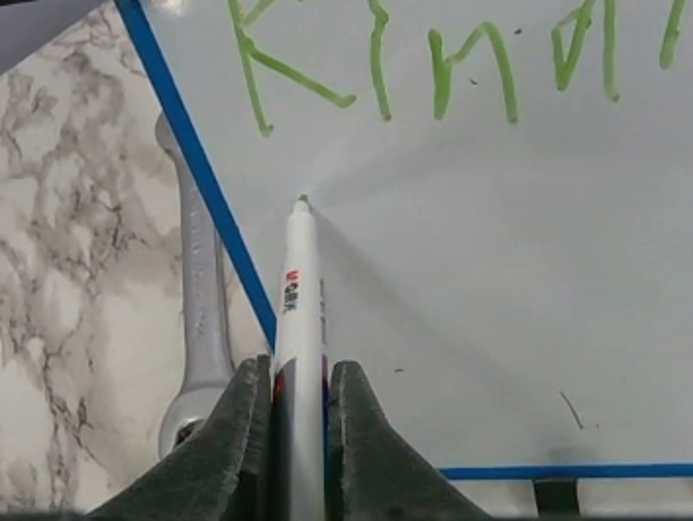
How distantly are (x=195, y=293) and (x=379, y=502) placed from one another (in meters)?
0.287

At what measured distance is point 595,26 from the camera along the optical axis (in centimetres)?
16.4

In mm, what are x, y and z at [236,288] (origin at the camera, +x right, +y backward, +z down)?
(-51, -361, 13)

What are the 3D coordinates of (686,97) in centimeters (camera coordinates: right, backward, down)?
(7.5, -17.0, -3.6)

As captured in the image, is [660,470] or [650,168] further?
[660,470]

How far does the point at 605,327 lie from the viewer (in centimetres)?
21.4

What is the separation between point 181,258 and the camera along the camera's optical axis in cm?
38.0

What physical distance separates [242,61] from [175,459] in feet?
0.371

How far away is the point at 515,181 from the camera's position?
19.1 cm

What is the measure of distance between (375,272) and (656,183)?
0.251 ft

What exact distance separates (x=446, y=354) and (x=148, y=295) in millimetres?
193

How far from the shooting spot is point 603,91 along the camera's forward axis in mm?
173

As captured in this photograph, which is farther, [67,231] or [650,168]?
[67,231]

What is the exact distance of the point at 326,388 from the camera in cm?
14.0

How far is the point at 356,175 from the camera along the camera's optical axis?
0.650 feet

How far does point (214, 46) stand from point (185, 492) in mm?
125

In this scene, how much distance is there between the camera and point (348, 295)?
0.224 m

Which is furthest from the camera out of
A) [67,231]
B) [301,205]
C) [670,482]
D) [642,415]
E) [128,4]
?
[67,231]

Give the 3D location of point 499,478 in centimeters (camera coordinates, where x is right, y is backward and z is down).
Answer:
(5.2, -26.0, 7.4)

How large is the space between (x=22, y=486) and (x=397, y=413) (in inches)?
7.69

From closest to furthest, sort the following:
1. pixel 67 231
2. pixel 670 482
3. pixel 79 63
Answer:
1. pixel 670 482
2. pixel 67 231
3. pixel 79 63

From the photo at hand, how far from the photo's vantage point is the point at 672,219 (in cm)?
18.9

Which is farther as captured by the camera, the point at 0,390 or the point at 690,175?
the point at 0,390
